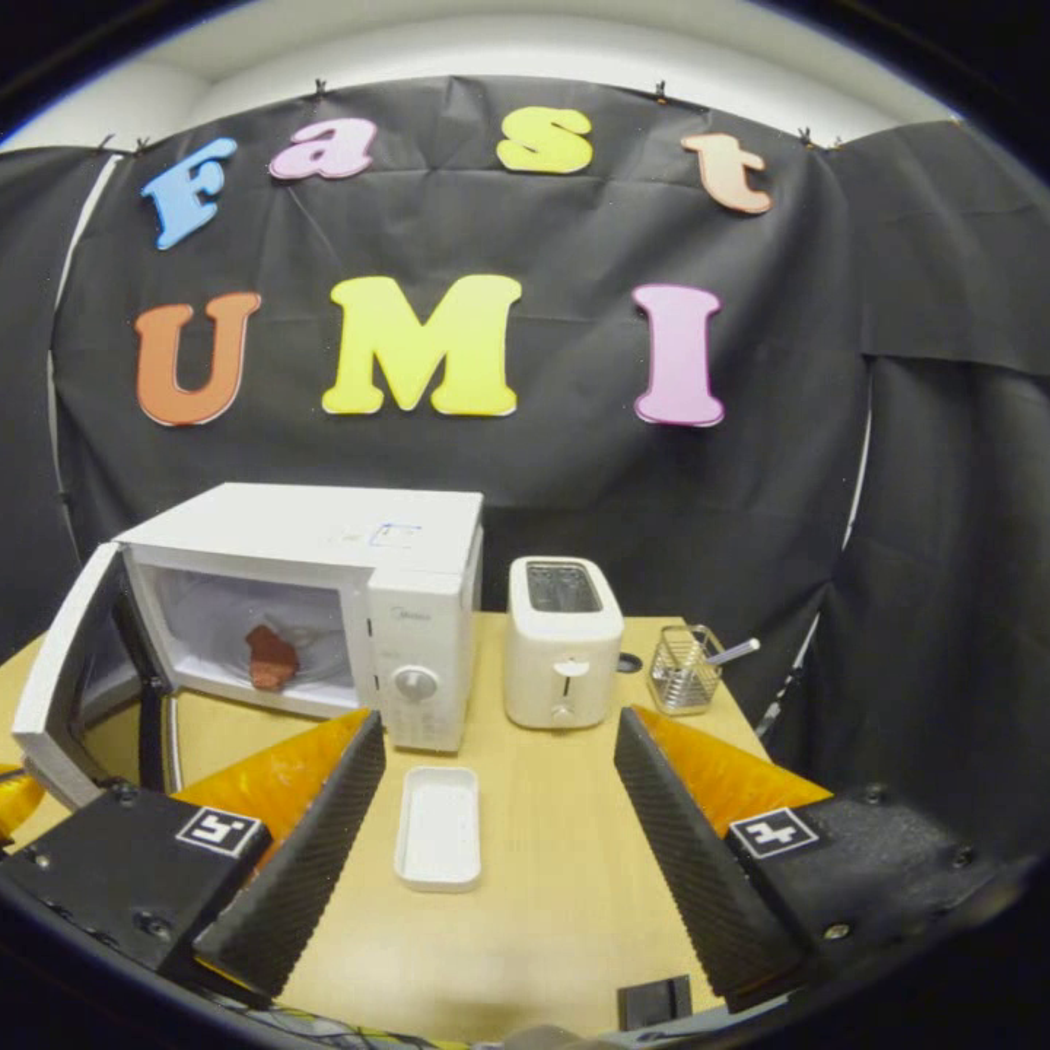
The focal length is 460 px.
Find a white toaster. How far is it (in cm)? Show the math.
Location: (562, 640)
Edges: (505, 640), (620, 649)
Span in pixels = sqrt((620 - 505)^2 + (649 - 640)^2) = 115 px
Real span: about 12.8 cm
Distance from the camera = focal length * real span / span in pixels = 460 * 12.8 / 115 = 51.2 cm
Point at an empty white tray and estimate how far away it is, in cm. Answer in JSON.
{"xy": [439, 827], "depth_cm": 35.4}
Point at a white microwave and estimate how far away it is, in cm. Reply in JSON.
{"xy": [409, 613], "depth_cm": 39.1}
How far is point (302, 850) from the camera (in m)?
0.067
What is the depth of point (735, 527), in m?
0.839
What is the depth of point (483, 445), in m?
0.842
